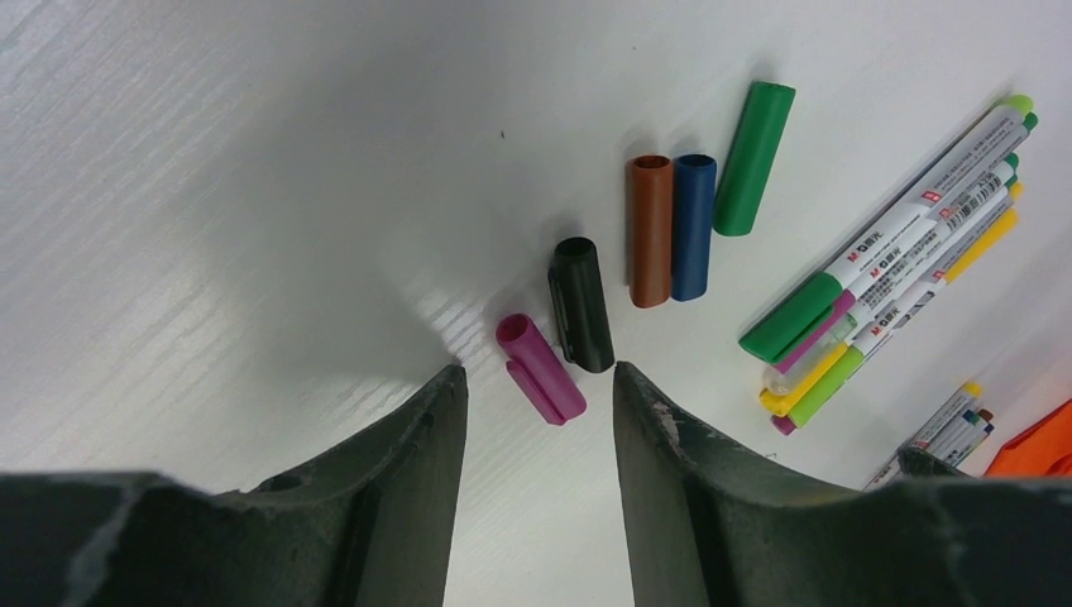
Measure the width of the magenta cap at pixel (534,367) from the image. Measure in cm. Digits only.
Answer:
1.3
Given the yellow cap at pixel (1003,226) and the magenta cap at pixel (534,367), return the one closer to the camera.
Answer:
magenta cap
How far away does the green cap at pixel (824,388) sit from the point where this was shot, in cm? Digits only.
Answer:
23.4
